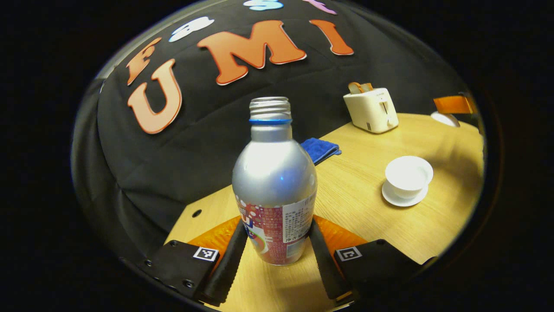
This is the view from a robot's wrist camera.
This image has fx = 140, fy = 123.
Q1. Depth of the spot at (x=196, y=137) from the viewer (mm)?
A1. 462 millimetres

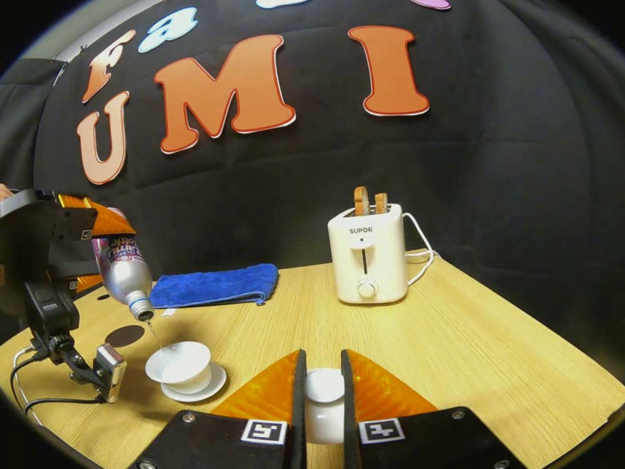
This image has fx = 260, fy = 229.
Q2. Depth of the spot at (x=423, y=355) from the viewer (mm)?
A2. 246 millimetres

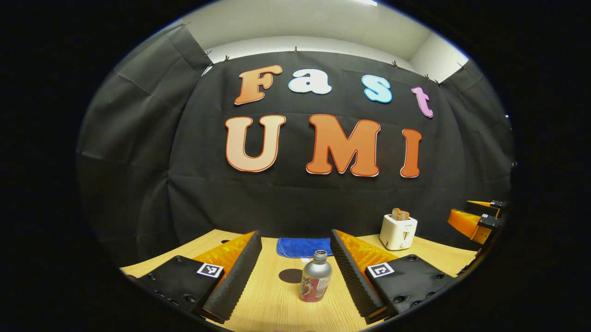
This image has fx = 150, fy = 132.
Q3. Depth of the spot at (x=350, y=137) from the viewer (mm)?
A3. 670 millimetres

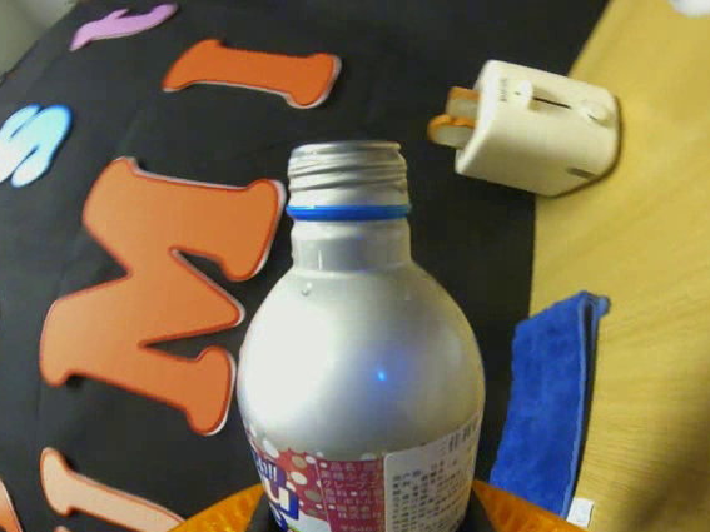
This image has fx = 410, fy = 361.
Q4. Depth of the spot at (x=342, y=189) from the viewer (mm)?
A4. 83 millimetres

